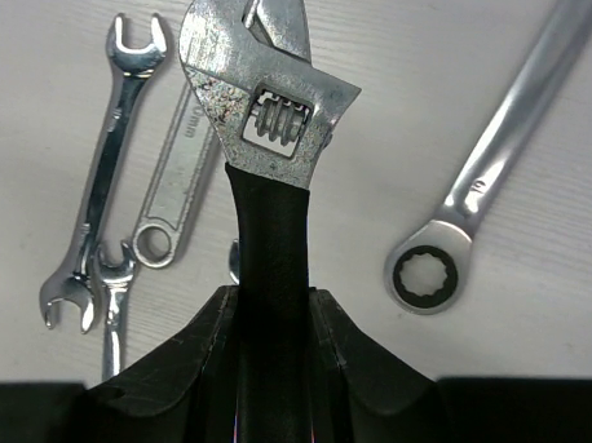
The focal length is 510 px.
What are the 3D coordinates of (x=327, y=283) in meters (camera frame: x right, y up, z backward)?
(0.015, -0.030, -0.246)

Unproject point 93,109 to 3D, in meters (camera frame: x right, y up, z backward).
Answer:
(-0.104, 0.058, -0.258)

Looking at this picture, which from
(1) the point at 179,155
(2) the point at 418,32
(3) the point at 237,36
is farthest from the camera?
(1) the point at 179,155

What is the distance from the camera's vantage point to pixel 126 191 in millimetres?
259

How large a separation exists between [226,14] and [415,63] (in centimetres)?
12.5

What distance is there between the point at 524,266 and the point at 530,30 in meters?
0.102

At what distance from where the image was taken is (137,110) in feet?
0.831

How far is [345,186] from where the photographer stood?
9.46 inches

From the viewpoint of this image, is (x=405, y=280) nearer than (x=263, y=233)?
No

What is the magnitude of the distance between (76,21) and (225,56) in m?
0.167

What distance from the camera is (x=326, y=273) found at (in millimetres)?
245

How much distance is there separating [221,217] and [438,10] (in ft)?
0.449

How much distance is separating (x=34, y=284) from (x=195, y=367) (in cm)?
22.7

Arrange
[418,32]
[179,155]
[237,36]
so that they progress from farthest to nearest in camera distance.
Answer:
1. [179,155]
2. [418,32]
3. [237,36]

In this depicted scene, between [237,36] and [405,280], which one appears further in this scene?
[405,280]

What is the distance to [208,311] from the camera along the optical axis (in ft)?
0.392

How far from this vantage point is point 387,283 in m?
0.241

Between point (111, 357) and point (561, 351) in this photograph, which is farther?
point (111, 357)

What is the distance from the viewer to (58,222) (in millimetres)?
267

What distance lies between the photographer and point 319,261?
0.246 metres

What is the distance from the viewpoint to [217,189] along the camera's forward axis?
0.821ft

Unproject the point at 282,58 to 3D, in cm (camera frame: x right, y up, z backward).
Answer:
(-0.4, 4.2, -13.1)
